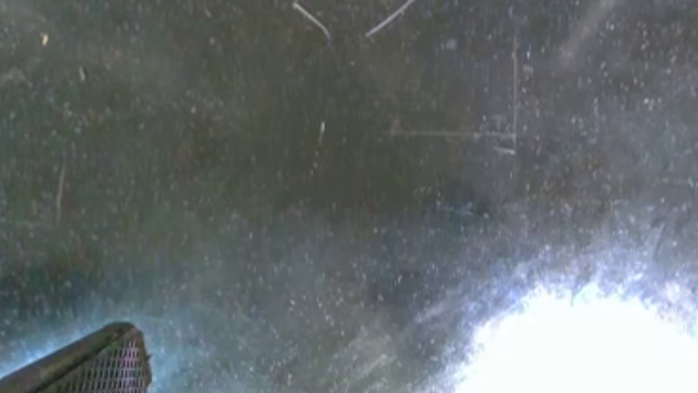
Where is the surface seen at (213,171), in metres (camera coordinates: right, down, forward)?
(-0.063, -0.012, 0.297)

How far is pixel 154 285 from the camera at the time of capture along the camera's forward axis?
298 mm

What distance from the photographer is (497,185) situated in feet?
0.912

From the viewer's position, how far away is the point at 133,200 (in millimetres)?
302

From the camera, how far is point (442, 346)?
0.278 metres

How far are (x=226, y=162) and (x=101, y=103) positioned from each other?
6.9 centimetres

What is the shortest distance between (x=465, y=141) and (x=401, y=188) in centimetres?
3.7

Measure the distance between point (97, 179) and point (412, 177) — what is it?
0.150 m

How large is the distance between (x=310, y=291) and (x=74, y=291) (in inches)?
4.43

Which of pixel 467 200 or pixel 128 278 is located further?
pixel 128 278

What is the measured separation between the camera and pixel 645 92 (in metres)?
0.269

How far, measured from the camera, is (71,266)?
0.999 ft

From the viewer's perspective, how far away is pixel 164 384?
29.6 cm

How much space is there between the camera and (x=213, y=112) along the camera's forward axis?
0.977ft

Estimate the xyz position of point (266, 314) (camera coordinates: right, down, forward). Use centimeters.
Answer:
(-3.7, 5.4, 29.0)

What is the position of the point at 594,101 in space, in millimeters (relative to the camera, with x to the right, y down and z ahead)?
(113, -44, 273)

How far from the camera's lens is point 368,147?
0.942 feet

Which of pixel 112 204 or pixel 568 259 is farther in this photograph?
pixel 112 204

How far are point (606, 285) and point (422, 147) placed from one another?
0.343 feet

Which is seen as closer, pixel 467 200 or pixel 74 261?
pixel 467 200

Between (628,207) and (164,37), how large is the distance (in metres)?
0.233
